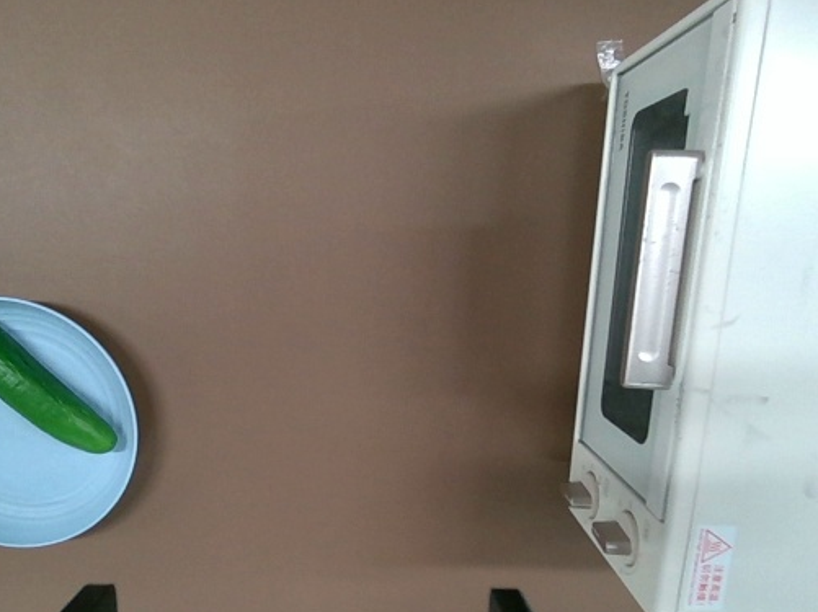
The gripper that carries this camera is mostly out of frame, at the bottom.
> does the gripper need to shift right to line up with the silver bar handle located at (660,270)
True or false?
true
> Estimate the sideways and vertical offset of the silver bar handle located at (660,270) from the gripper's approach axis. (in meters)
right 0.181 meters / up 0.085 meters
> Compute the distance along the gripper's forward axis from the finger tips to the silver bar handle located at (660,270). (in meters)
about 0.213 meters
